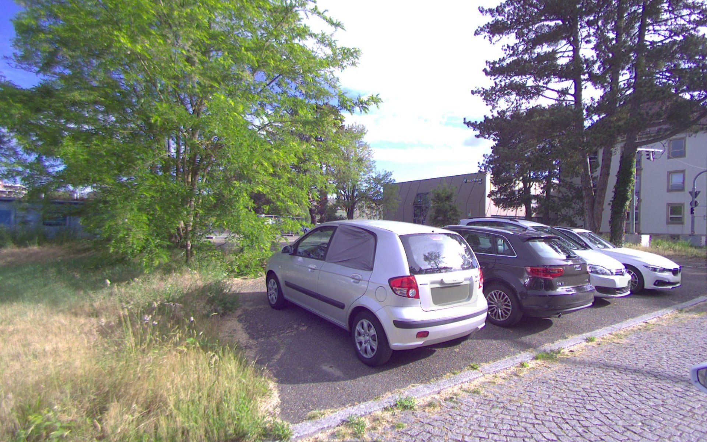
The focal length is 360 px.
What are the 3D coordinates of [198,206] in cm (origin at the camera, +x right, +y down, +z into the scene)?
(-338, -35, 776)

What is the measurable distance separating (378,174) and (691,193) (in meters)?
33.8

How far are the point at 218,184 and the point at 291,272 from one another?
238cm

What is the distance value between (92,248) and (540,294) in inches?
415

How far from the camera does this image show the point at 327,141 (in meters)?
9.46

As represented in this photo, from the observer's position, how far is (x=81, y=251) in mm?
8694

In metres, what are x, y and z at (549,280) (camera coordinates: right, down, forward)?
(2.77, 0.79, 5.20)

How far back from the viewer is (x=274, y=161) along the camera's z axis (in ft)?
22.0

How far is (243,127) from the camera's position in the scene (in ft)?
18.9

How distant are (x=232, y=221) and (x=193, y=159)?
4.59 metres

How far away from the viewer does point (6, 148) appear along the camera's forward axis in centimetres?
856

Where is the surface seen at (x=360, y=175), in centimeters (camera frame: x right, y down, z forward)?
(54, -590, 4635)

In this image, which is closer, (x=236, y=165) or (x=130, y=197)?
(x=130, y=197)

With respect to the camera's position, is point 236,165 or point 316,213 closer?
point 236,165

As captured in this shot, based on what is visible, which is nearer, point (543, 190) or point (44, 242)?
point (44, 242)

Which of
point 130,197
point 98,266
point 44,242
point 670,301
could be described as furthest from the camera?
point 44,242

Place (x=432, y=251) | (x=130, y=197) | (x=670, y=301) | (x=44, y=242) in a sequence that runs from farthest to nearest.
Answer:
1. (x=44, y=242)
2. (x=670, y=301)
3. (x=130, y=197)
4. (x=432, y=251)

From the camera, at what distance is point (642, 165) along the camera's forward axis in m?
42.2

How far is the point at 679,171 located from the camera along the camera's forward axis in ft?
129

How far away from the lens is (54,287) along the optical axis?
5.85 meters

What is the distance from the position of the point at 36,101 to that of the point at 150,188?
2.93 m

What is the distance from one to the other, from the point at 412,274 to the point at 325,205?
42.0 metres

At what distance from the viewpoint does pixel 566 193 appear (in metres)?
43.4
